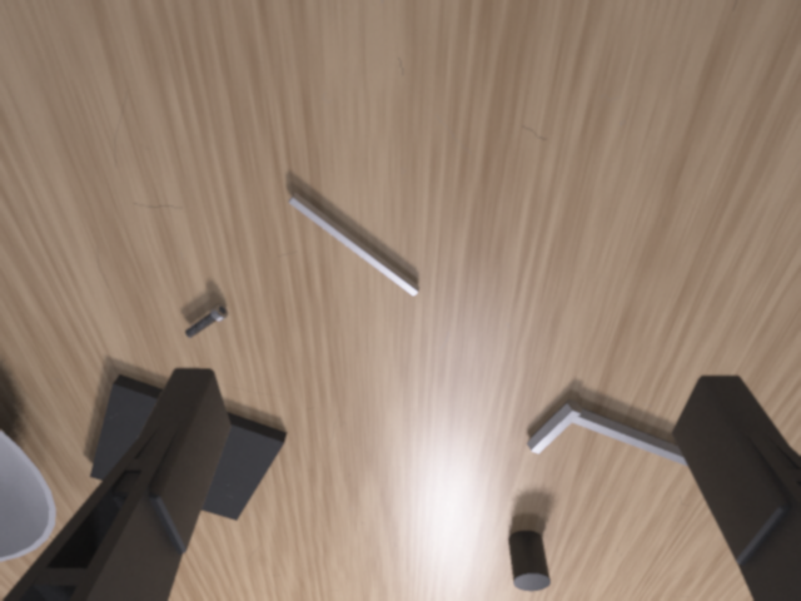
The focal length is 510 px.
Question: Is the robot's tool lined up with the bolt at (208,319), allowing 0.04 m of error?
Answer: No.

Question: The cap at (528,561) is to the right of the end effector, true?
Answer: Yes.

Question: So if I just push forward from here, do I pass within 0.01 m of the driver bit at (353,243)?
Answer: No.

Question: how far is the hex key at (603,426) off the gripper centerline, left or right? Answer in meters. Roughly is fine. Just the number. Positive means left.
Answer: -0.07

